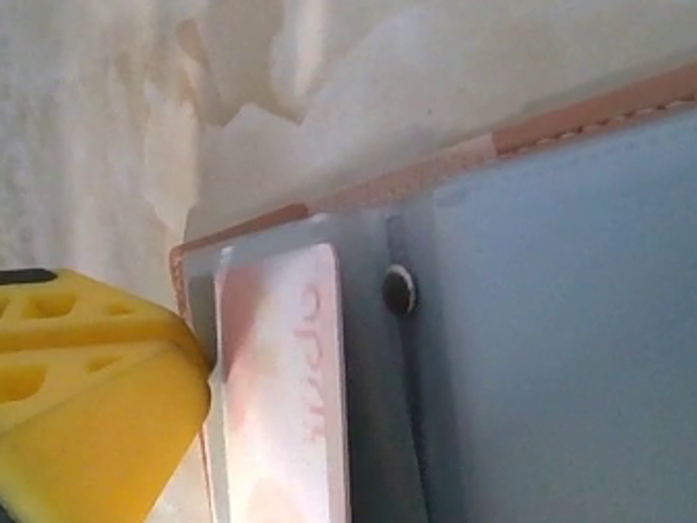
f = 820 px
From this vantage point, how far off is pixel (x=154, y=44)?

about 0.170 m

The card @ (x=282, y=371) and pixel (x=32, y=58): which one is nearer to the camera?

the card @ (x=282, y=371)

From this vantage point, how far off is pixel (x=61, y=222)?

about 0.250 m

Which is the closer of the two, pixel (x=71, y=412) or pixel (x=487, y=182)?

pixel (x=487, y=182)

